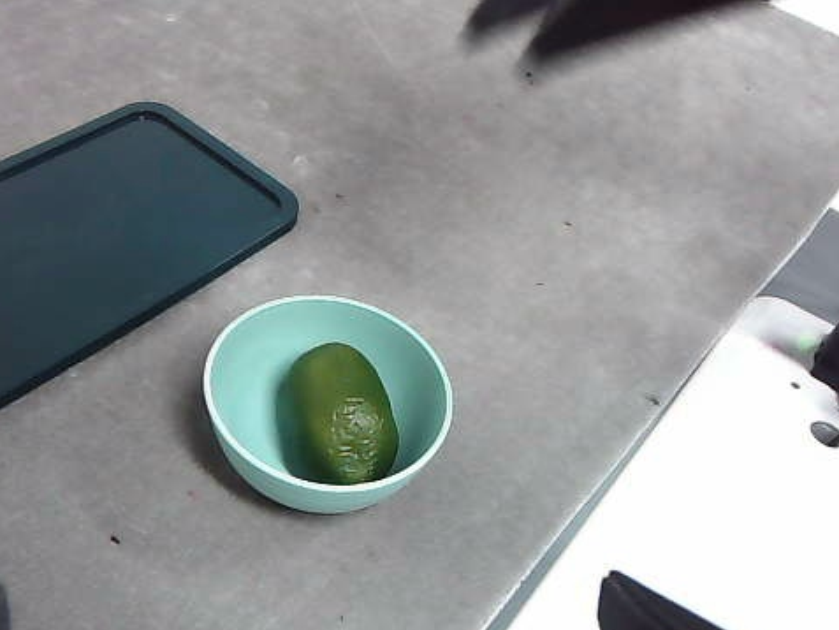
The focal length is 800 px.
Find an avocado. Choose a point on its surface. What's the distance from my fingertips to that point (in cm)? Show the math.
Where the fingertips would meet: pixel (313, 597), depth ≈ 12.3 cm
Avocado: pixel (342, 432), depth ≈ 37.9 cm
Forward = object depth - fingertip depth = 37.9 - 12.3 = 25.6 cm
Right of the fingertips ≈ 1.6 cm
Down from the fingertips ≈ -1.7 cm
Total distance = sqrt(forward^2 + right^2 + down^2) = sqrt(25.6^2 + 1.6^2 + (-1.7)^2) = 25.7 cm
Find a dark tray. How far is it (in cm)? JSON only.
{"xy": [9, 271], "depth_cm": 47.3}
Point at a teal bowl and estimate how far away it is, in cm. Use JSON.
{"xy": [252, 352], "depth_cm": 41.5}
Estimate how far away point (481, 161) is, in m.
0.61
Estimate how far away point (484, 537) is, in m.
0.40
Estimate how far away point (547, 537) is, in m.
0.41
